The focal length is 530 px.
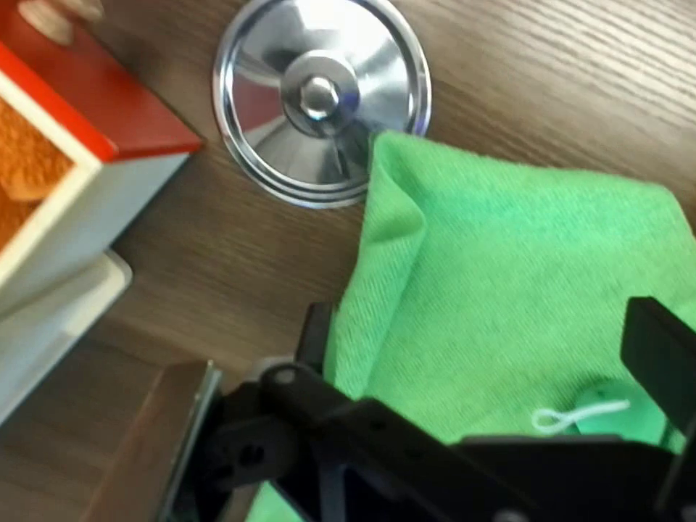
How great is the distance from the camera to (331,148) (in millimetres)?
250

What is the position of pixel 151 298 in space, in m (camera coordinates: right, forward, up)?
(-0.100, 0.281, -0.019)

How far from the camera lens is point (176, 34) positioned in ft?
0.80

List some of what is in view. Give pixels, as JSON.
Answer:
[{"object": "mirror-bright lid", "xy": [319, 104]}]

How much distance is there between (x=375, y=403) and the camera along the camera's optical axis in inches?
3.97

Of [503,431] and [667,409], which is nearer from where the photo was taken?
[667,409]

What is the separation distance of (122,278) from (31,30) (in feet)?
0.39

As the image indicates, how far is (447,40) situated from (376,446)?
198mm

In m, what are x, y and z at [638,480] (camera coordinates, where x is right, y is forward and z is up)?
(0.049, 0.087, -0.037)

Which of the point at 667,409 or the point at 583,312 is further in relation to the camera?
the point at 583,312

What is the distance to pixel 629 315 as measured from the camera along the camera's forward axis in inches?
6.04

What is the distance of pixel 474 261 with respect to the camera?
256 millimetres

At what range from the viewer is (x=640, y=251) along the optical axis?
0.24 metres

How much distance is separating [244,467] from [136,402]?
0.21 metres

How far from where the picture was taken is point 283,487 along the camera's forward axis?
0.12m

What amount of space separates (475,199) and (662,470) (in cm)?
16.5

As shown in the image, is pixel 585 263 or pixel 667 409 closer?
pixel 667 409

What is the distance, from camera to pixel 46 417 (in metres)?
0.31
